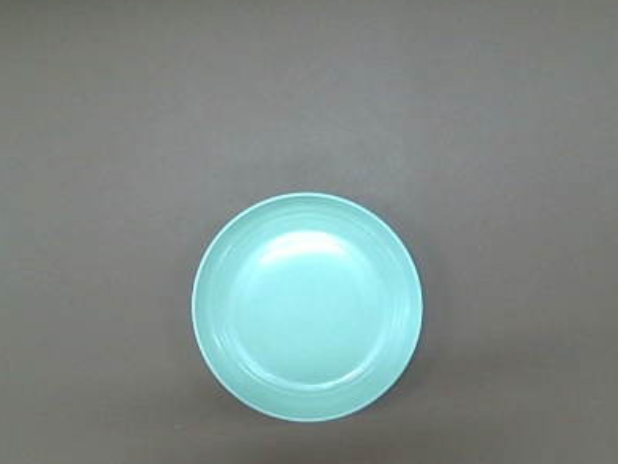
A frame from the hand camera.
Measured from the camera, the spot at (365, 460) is 54.2 cm away.
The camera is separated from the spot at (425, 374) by 54.3 cm.
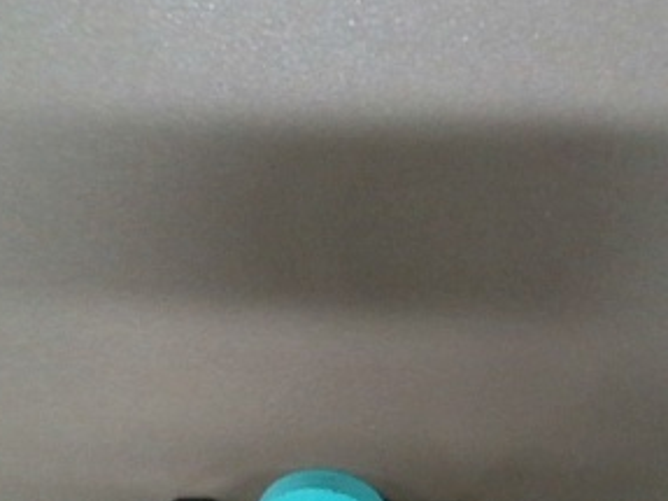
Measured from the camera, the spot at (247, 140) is 14.5 cm away.
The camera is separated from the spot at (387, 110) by 14.2 cm.
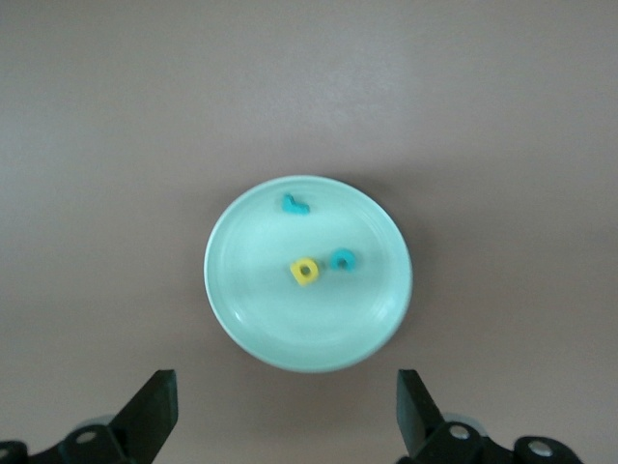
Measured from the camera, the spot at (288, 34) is 32.8 cm away.
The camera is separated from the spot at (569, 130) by 33.2 cm.
